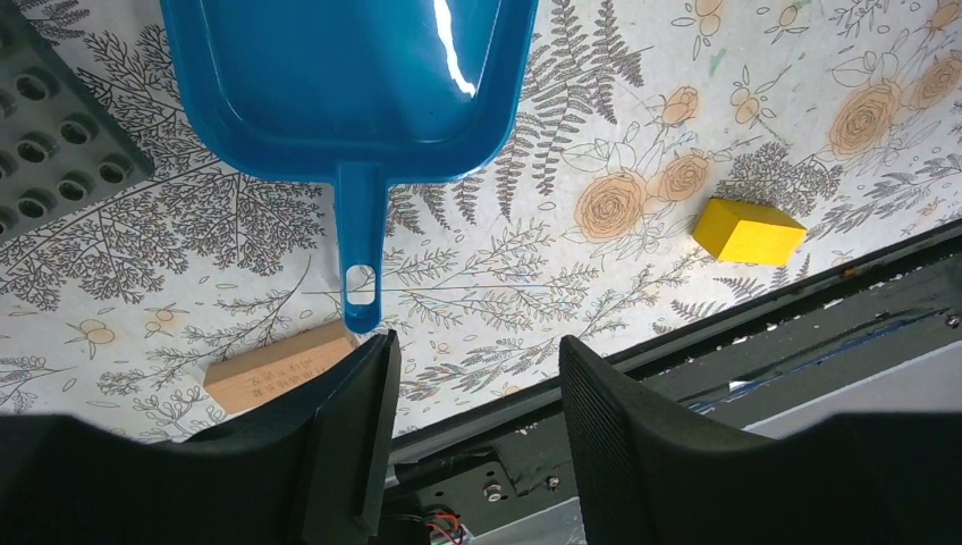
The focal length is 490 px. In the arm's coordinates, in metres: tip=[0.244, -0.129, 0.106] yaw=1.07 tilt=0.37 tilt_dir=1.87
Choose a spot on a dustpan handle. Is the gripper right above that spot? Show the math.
Dustpan handle: at (362, 184)
Going straight down, the gripper lands at: (424, 201)
Offset right in the image: about -0.028 m
Offset up in the image: about 0.021 m
Image right, in the arm's axes = (cos(yaw), sin(yaw)) = (cos(1.07), sin(1.07)) = (0.480, 0.877)
Image up, in the arm's axes = (-sin(yaw), cos(yaw)) = (-0.877, 0.480)
Move = offset right * image right + offset up * image up = -0.028 * (0.480, 0.877) + 0.021 * (-0.877, 0.480) = (-0.032, -0.014) m
Target = tip + move = (0.244, -0.129) + (-0.032, -0.014) = (0.212, -0.143) m
Distance to move = sqrt((-0.032)^2 + (-0.014)^2) = 0.035 m
Lined up (within 0.02 m)? 0.035 >= 0.02, so no
